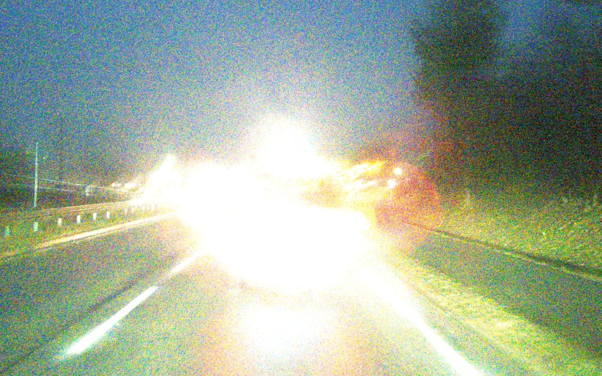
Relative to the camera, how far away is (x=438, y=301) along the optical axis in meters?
8.77

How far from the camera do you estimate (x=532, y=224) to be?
1982cm

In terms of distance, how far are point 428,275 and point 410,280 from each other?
427 millimetres

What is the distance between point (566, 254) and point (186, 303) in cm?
1039

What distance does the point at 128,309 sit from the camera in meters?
8.44

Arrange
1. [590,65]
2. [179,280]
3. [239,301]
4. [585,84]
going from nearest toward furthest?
[239,301]
[179,280]
[590,65]
[585,84]

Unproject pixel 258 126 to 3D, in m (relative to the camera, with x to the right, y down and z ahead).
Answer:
(-0.48, -0.67, 7.60)

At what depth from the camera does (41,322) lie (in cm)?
755

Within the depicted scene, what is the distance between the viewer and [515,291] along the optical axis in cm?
945

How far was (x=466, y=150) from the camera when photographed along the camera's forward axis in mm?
29321

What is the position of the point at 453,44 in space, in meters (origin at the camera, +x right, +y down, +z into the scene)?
(6.39, -5.75, 28.24)

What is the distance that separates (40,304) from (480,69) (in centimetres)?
2434

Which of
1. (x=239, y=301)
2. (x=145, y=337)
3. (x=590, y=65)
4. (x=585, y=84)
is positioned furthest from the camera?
(x=585, y=84)

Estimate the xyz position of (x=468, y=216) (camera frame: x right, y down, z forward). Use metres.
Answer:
(6.46, 1.04, 25.90)

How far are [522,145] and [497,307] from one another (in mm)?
16634

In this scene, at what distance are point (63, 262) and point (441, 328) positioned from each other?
8593 mm

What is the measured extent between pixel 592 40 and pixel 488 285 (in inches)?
487

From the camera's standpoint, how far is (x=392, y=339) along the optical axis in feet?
23.0

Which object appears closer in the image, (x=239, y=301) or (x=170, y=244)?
(x=239, y=301)

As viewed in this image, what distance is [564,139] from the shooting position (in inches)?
832

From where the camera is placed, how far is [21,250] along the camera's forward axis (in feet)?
48.0

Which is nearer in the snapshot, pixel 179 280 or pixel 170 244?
pixel 179 280

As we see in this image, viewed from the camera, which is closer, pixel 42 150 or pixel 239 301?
pixel 239 301
